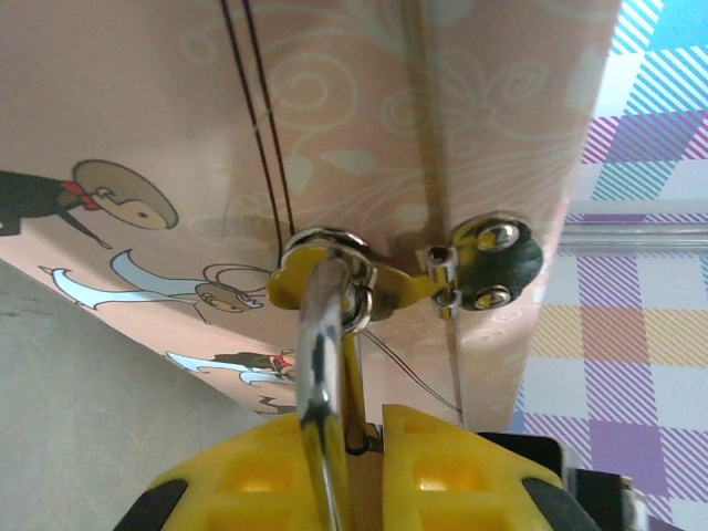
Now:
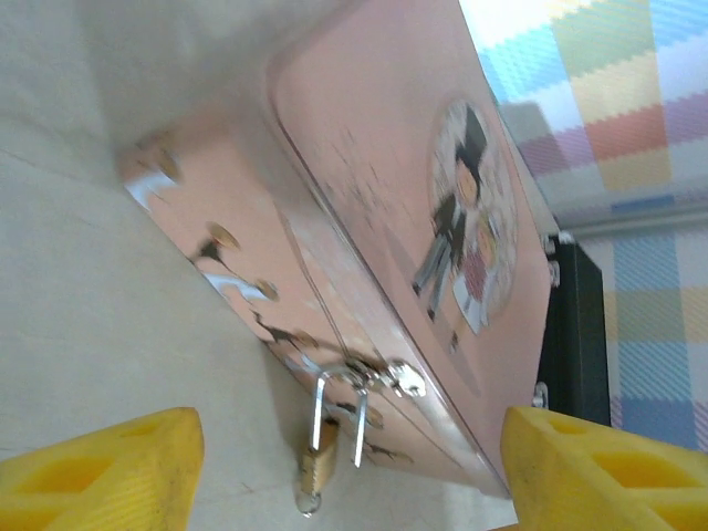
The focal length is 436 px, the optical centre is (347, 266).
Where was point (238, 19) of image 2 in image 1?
out of view
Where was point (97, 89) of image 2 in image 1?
out of view
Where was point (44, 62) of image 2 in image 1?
out of view
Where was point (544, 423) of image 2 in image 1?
on the gripper
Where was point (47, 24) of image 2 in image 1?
out of view
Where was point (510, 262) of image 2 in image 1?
hidden
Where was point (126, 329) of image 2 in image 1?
out of view
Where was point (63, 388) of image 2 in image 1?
out of view
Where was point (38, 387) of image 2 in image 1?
out of view
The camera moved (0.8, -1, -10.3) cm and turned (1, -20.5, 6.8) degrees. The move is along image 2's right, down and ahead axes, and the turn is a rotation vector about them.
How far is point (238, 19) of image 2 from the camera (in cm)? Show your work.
In image 1: out of view, so can't triangulate
Depth ≈ 22.0 cm
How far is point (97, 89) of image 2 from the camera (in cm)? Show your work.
In image 1: out of view, so can't triangulate
Depth ≈ 16.1 cm
